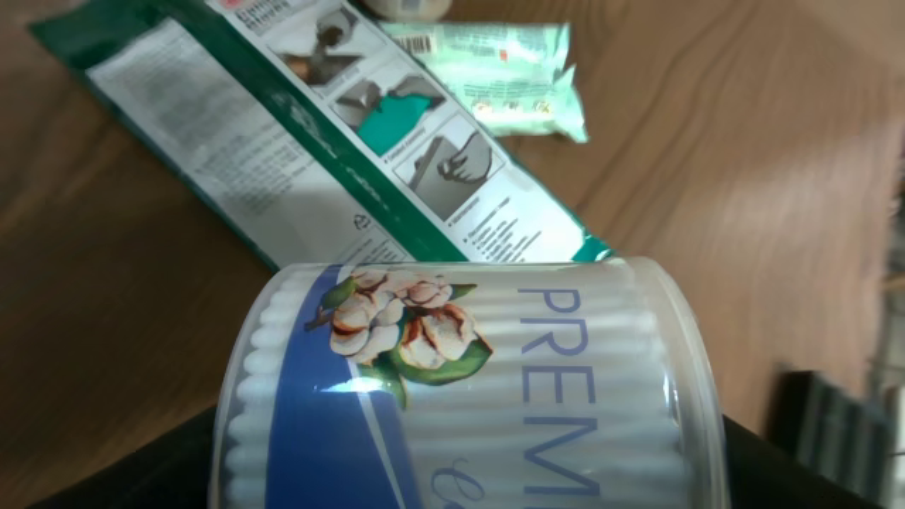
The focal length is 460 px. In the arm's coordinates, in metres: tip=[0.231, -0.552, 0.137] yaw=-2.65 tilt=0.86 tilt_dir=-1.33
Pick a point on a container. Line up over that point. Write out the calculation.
Container: pixel (444, 386)
Going straight down, the gripper lands at: (451, 417)
Gap right in the picture ≈ -0.008 m
Gap up in the picture ≈ 0.004 m
Picture right, in the arm's axes = (cos(yaw), sin(yaw)) = (cos(-2.65), sin(-2.65)) = (-0.882, -0.472)
Picture up, in the arm's axes = (-sin(yaw), cos(yaw)) = (0.472, -0.882)
Move = gap right * picture right + gap up * picture up = -0.008 * (-0.882, -0.472) + 0.004 * (0.472, -0.882) = (0.009, 0.000) m
Target = tip + move = (0.231, -0.552) + (0.009, 0.000) = (0.240, -0.552) m
Length of the move = sqrt(0.009^2 + 0.000^2) = 0.009 m
Lined up already (within 0.02 m)? 0.009 < 0.02, so yes
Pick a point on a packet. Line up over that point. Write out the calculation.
Packet: pixel (316, 136)
Going straight down, the gripper lands at: (451, 417)
Gap right in the picture ≈ -0.042 m
Gap up in the picture ≈ 0.139 m
Picture right, in the arm's axes = (cos(yaw), sin(yaw)) = (cos(-2.65), sin(-2.65)) = (-0.882, -0.472)
Picture up, in the arm's axes = (-sin(yaw), cos(yaw)) = (0.472, -0.882)
Move = gap right * picture right + gap up * picture up = -0.042 * (-0.882, -0.472) + 0.139 * (0.472, -0.882) = (0.103, -0.103) m
Target = tip + move = (0.231, -0.552) + (0.103, -0.103) = (0.334, -0.655) m
Length of the move = sqrt(0.103^2 + (-0.103)^2) = 0.146 m
Lined up already (within 0.02 m)? 0.146 >= 0.02, so no
